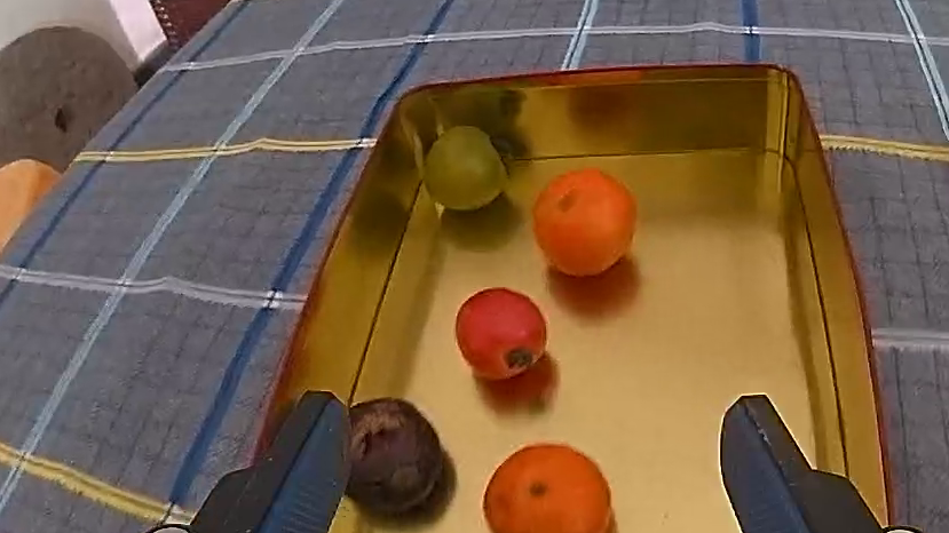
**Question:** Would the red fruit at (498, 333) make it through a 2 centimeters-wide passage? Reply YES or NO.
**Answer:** NO

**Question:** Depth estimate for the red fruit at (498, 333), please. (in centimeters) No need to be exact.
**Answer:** 24 centimeters

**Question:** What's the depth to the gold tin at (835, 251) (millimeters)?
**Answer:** 222 millimeters

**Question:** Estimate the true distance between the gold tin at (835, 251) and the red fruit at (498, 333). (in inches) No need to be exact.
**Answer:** 5 inches

